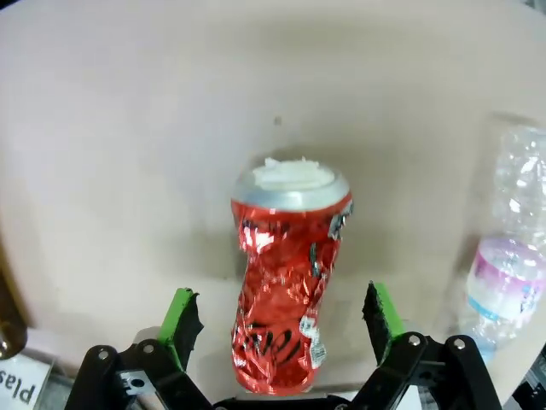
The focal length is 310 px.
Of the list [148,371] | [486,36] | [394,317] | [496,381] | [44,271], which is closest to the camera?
[148,371]

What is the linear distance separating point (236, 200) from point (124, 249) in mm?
97

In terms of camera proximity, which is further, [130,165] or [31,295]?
[31,295]

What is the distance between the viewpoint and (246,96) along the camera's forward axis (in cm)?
14.7

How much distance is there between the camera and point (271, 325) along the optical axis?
0.475ft

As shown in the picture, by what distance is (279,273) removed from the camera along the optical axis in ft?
0.441

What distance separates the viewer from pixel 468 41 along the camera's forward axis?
0.131m

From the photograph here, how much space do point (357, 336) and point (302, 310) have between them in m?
0.082

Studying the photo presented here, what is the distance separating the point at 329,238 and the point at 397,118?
2.95 inches

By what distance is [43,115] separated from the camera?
14.7 centimetres

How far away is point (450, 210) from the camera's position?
0.166 metres

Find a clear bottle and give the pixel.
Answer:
[512, 256]

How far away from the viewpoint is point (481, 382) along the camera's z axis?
6.6 cm

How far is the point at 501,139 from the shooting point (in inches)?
5.90

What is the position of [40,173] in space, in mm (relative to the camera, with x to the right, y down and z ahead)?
(-151, -24, 160)

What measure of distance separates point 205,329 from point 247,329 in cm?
6.4

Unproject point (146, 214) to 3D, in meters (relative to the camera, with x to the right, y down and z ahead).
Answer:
(-0.074, 0.002, 0.169)

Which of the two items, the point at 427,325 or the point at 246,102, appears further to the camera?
the point at 427,325
